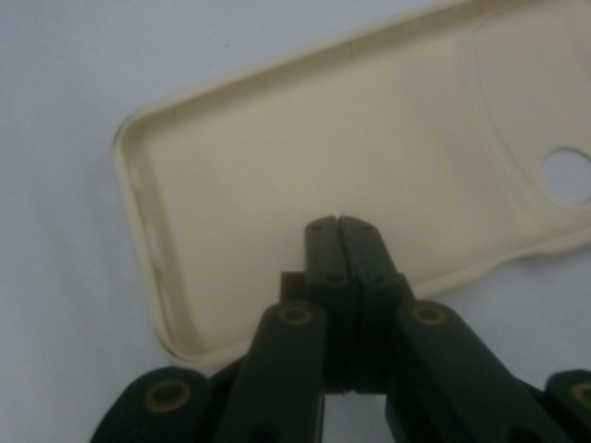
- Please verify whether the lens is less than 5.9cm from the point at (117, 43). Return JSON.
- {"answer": false}
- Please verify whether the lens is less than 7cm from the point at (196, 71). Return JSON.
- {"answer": false}
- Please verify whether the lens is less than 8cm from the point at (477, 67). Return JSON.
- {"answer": false}
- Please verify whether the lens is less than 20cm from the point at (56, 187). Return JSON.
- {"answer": true}
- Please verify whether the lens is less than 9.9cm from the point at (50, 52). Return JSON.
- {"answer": false}
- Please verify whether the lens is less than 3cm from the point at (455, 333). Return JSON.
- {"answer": false}
